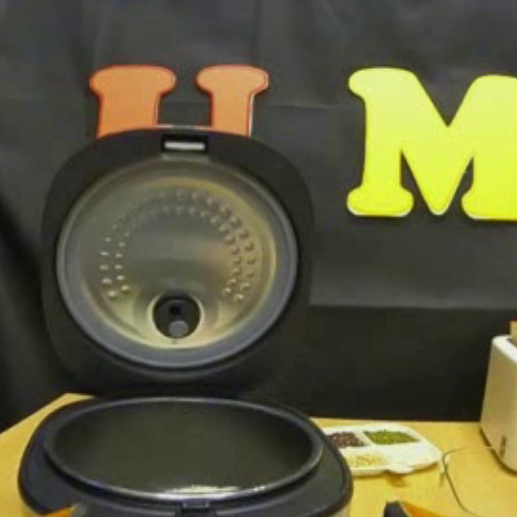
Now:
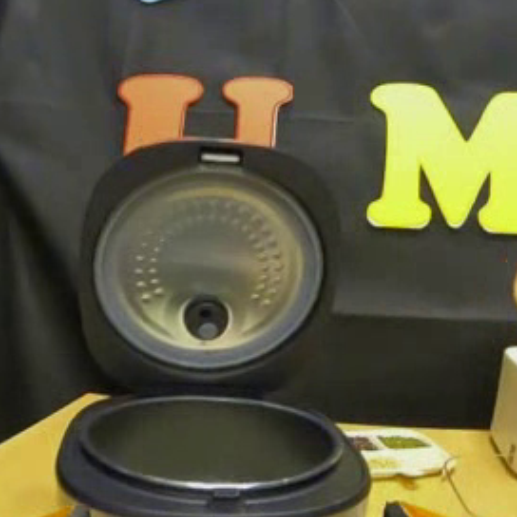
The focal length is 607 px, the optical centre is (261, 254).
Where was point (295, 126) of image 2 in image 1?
[271, 114]
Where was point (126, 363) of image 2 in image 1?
[94, 364]
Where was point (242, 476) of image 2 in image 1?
[217, 480]
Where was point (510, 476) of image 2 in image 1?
[503, 470]
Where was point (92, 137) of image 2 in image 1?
[63, 131]
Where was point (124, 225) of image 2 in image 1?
[86, 219]
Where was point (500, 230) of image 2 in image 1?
[485, 216]
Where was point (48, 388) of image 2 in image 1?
[26, 388]
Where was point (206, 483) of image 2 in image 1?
[177, 492]
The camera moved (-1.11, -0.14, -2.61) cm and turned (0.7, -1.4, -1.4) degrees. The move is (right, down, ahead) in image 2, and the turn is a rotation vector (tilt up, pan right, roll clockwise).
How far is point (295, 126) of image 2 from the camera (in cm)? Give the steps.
In image 1: (271, 114)
Lens distortion: too large to triangulate
Depth by eye ≈ 102.9 cm
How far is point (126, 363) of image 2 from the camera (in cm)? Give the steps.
In image 1: (94, 364)
Lens distortion: too large to triangulate
Depth by eye ≈ 51.8 cm
